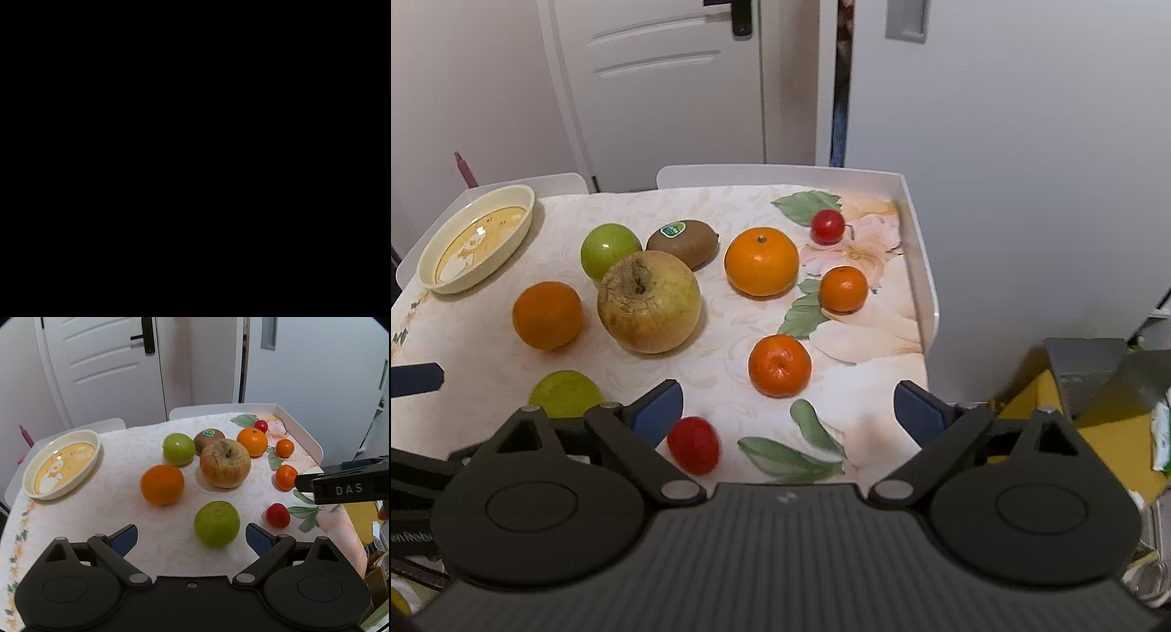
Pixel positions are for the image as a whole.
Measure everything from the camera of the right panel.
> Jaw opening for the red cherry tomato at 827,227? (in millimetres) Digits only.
32
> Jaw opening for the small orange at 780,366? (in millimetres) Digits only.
39
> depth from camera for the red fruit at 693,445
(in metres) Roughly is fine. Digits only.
0.19
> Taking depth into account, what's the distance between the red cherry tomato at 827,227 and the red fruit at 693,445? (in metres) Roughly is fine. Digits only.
0.22
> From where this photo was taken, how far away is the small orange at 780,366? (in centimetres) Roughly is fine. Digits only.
22
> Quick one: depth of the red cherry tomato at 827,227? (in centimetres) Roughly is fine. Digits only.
32
